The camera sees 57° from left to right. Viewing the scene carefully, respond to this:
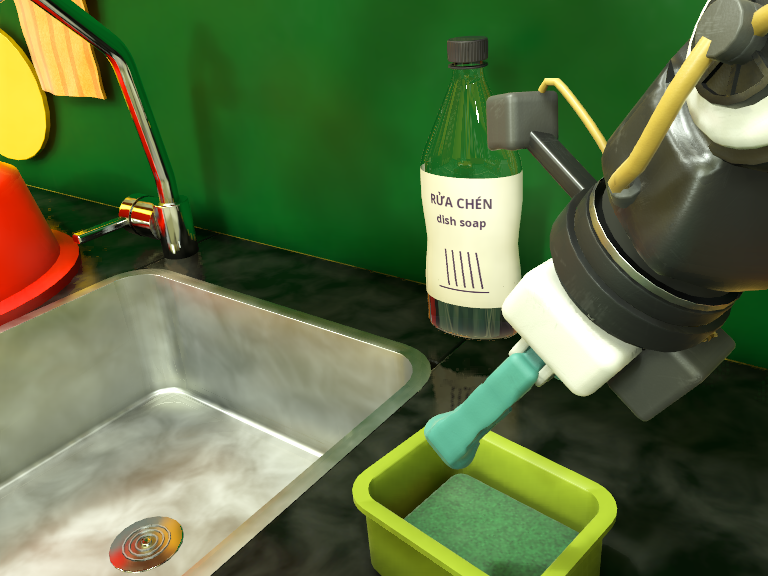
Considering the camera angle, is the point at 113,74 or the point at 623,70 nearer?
the point at 623,70

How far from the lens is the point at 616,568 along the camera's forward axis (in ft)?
1.335

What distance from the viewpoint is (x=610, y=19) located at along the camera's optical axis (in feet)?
1.763

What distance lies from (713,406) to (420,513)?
265 mm

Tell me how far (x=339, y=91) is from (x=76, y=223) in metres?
0.514

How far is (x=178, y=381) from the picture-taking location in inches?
35.56

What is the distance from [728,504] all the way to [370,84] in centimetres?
48.3

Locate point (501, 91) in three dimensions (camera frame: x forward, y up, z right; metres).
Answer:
(0.616, 0.172, 0.103)

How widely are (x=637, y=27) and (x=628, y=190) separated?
0.367 metres

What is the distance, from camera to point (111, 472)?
0.774 m

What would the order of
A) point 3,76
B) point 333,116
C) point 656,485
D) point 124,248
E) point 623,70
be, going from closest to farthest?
point 656,485
point 623,70
point 333,116
point 124,248
point 3,76

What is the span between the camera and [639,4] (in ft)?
1.709

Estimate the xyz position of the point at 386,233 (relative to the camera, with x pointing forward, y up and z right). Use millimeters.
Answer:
(765, 59, 3)

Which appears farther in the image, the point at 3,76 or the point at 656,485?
the point at 3,76

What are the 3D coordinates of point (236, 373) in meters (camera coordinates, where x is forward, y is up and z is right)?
(0.814, -0.099, -0.171)

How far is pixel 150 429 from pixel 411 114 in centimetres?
48.2

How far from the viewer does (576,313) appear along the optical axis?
0.250 metres

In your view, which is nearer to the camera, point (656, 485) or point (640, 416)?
point (640, 416)

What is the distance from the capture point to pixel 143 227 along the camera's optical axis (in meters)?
0.876

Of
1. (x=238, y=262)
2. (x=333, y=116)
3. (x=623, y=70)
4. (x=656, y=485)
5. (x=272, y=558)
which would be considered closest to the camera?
(x=272, y=558)

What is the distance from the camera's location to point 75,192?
1141 mm

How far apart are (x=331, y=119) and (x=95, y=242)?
40.8 centimetres

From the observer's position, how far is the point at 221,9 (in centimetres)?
78.0
